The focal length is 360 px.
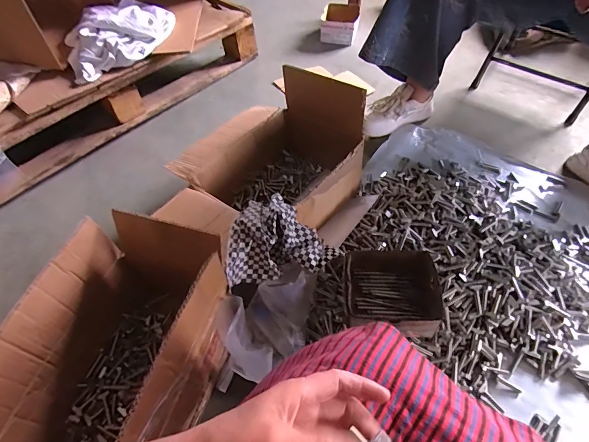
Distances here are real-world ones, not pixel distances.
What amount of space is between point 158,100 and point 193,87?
145 millimetres

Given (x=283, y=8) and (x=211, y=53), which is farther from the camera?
(x=283, y=8)

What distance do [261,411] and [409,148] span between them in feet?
3.156

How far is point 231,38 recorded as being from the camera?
1.320 m

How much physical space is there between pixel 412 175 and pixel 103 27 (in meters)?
1.003

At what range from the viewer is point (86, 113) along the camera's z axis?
1.055 metres

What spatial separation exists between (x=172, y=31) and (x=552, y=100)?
1.275 m

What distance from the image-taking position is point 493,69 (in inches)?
51.47

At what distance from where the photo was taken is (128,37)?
1.068 m

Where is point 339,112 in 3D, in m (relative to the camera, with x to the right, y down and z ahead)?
(0.123, -0.293, 0.959)

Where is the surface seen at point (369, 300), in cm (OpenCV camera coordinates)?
(14.2, 14.9, 67.1)

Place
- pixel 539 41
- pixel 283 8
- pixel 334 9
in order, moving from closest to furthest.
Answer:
1. pixel 539 41
2. pixel 334 9
3. pixel 283 8

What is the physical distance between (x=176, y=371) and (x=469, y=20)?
3.143 feet

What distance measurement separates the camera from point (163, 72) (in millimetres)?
1182

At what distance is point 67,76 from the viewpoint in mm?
1080

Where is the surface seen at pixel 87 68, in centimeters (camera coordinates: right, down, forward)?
(-59.6, -44.0, 102.6)

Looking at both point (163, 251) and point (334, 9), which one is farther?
point (334, 9)

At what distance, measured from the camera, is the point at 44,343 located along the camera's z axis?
1.788 feet

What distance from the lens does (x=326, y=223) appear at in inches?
33.70

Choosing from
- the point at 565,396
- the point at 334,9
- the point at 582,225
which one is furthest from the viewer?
the point at 334,9

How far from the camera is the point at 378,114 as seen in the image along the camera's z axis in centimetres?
106.5

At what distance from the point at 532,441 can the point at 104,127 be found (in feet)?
4.173

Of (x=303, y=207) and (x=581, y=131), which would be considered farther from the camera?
(x=581, y=131)
